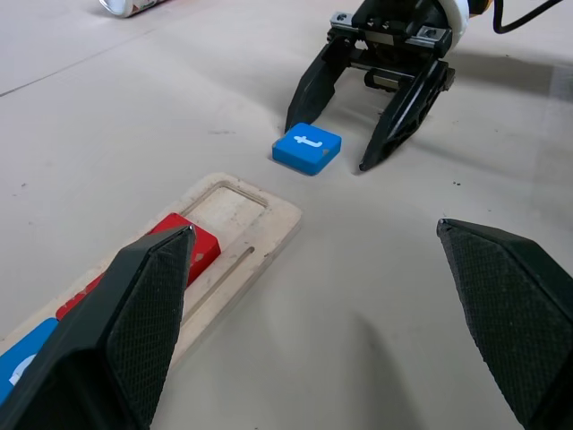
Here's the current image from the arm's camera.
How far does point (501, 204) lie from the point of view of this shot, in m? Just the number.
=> 0.179
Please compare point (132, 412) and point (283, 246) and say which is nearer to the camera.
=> point (132, 412)
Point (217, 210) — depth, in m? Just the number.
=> 0.178
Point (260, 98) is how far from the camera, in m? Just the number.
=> 0.254
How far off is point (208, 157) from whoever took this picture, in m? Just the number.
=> 0.210
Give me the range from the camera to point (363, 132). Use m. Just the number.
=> 0.225
